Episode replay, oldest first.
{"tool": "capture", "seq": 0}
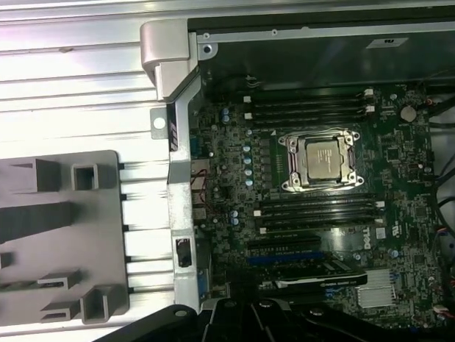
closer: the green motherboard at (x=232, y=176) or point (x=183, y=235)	point (x=183, y=235)
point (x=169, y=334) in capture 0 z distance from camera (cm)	9.8
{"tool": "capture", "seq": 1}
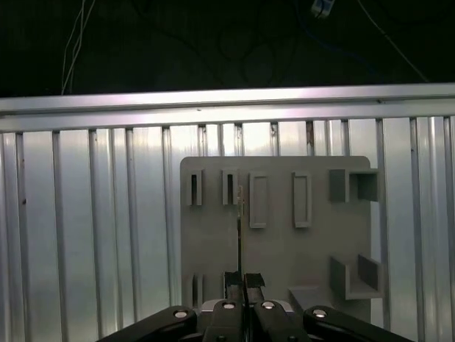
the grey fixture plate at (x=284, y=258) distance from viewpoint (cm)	31.4
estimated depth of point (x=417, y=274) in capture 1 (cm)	32.9
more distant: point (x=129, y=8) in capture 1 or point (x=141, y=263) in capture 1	point (x=129, y=8) in capture 1
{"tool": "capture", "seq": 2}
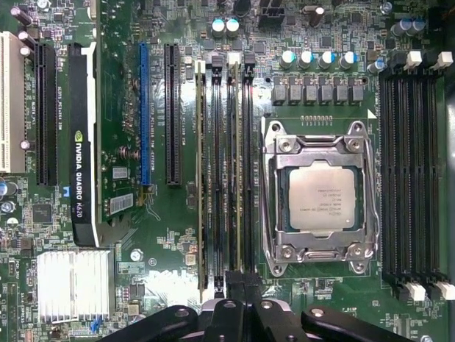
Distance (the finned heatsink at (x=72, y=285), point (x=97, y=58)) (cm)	13.8
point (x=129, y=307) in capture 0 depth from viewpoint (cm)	36.4
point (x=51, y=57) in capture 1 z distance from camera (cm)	112.9
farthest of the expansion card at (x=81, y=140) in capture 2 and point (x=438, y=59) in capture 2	point (x=438, y=59) in capture 2
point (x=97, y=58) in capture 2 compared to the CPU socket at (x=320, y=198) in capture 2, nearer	point (x=97, y=58) in capture 2
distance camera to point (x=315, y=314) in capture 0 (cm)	11.0
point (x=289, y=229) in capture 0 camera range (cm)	35.5
